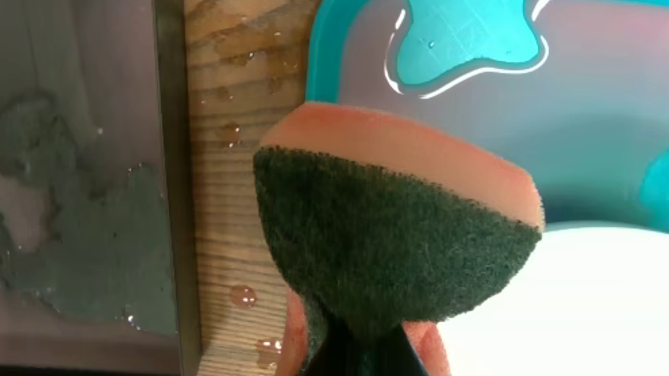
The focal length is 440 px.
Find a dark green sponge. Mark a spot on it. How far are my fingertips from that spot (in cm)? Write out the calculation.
Where the fingertips would meet: pixel (361, 340), depth ≈ 9.5 cm
Dark green sponge: pixel (392, 250), depth ≈ 8.1 cm
Ahead = object depth − fingertip depth = 8.1 − 9.5 = -1.4 cm
Right of the fingertips ≈ 0.6 cm
Down from the fingertips ≈ -2.2 cm
Distance = √(ahead² + right² + down²) = √((-1.4)² + 0.6² + (-2.2)²) = 2.7 cm
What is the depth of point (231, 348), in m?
0.26
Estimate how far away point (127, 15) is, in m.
0.20
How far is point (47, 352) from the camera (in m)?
0.26
